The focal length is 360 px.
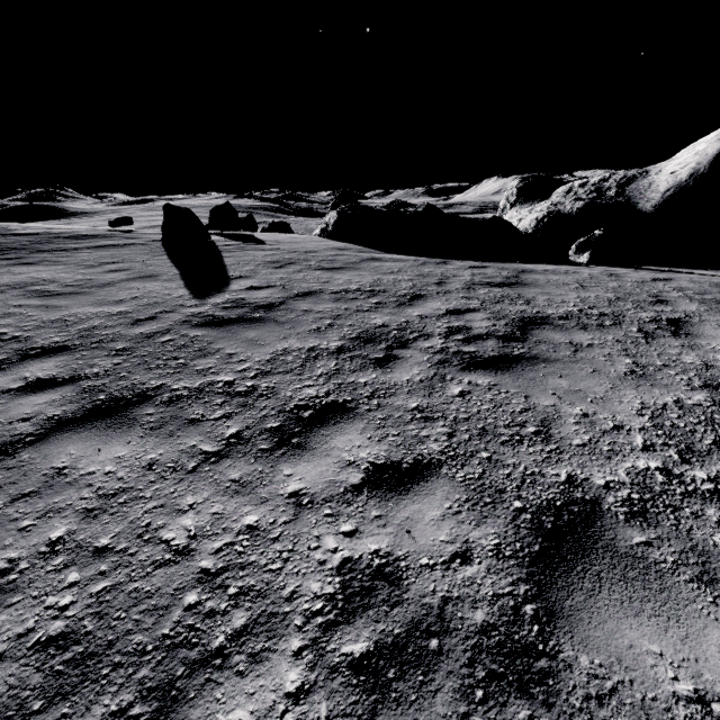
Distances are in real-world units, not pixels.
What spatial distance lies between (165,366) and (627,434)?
4990 mm

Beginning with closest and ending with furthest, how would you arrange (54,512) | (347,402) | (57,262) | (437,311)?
1. (54,512)
2. (347,402)
3. (437,311)
4. (57,262)

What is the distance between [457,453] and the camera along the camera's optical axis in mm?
2994

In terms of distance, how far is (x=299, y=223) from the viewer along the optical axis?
6944 cm

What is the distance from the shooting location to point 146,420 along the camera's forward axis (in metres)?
3.46

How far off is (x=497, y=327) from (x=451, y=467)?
130 inches

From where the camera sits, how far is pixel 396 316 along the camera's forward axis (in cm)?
602

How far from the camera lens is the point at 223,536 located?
2.32 metres

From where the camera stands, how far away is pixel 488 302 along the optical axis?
22.1ft

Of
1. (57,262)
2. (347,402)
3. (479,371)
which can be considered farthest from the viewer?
(57,262)

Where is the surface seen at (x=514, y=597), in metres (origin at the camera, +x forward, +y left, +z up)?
(1.96, -0.84, -1.29)

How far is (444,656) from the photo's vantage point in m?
1.72

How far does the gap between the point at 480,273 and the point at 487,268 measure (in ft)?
2.69

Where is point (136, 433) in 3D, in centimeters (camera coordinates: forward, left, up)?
(328, 203, -67)

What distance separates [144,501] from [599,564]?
9.82 feet

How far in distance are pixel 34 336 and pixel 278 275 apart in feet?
15.2

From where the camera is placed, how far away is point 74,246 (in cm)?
1184

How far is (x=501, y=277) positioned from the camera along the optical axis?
8.63m

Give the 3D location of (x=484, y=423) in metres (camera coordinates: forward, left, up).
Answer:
(3.36, -1.16, -0.59)

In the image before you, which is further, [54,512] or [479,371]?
[479,371]

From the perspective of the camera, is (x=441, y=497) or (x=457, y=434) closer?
(x=441, y=497)

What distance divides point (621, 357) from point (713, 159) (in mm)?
18305

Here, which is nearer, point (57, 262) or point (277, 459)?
point (277, 459)
